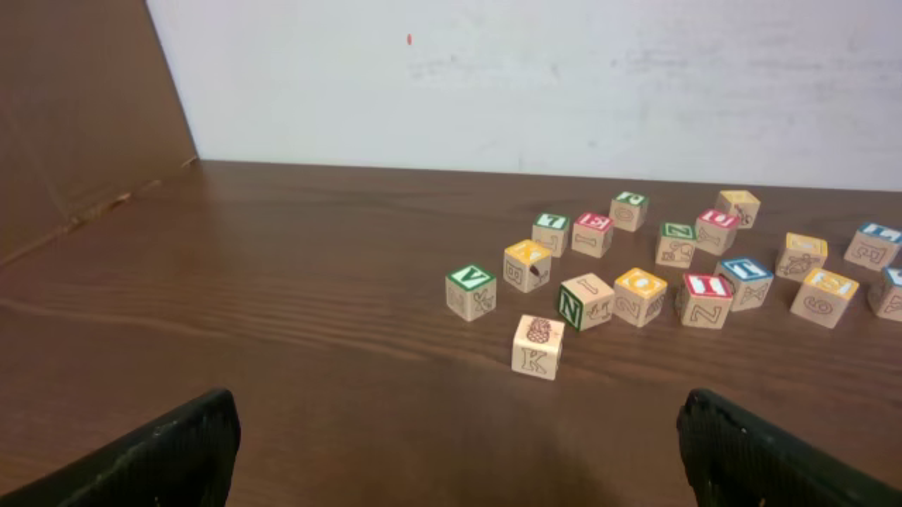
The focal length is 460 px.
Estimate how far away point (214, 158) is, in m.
0.700
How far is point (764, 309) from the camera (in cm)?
36.7
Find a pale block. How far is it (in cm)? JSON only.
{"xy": [587, 295], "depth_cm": 34.2}
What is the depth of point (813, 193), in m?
0.542
